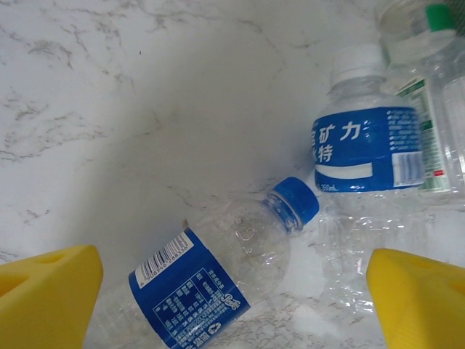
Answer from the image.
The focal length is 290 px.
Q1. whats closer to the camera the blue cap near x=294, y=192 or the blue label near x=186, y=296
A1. The blue label

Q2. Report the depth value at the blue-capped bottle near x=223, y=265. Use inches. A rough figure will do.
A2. Around 6 in

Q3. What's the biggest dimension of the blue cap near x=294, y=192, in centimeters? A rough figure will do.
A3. Around 3 cm

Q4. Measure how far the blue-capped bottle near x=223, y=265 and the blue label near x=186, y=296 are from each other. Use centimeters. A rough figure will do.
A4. Around 2 cm

